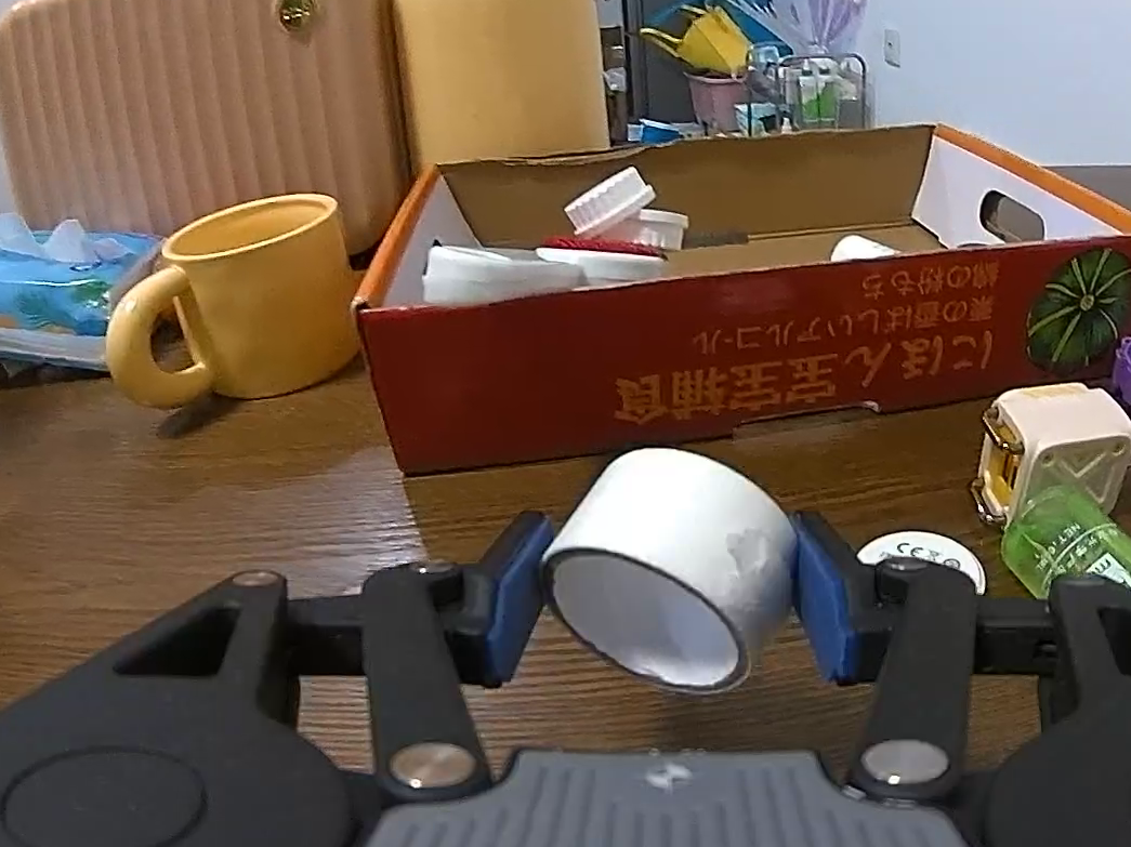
Would tapping the cream cube-shaped adapter from the left move it closer to the middle of the image?
no
Which direction, left or right in the image, do you nudge the tissue pack to move it farther from the white tape roll?
left
If the tissue pack is ranked as more distant from the camera than the white tape roll, is that ranking wrong or correct?
correct
Which thirds line would the yellow mug have to cross the centre of the frame to reach: left or right?
right
Compared with the right side of the image, does the left side show more or less of the cream cube-shaped adapter?
less
Scanning the image like a line of Arabic text, which would you come to first, the yellow mug or the white tape roll?
the white tape roll
